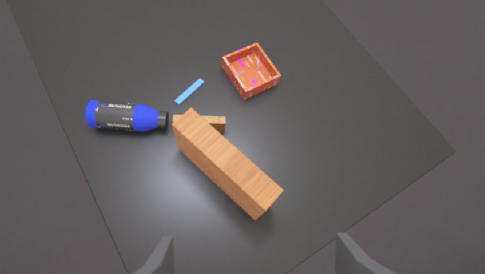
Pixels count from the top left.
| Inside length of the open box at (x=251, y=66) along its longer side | 0.079 m |
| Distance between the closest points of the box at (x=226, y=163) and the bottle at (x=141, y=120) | 0.036 m |
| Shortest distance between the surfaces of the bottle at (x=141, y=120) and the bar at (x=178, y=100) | 0.035 m |
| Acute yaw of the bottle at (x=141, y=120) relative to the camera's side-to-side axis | 3 degrees |
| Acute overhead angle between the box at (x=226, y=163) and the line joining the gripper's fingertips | 43 degrees |
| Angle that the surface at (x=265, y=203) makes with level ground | 0 degrees |
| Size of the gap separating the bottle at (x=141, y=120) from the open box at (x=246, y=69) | 0.141 m |
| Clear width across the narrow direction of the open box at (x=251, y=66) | 0.071 m |
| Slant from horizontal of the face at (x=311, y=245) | 0 degrees |
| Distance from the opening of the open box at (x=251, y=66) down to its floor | 0.025 m |
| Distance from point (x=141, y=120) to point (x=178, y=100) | 0.088 m |
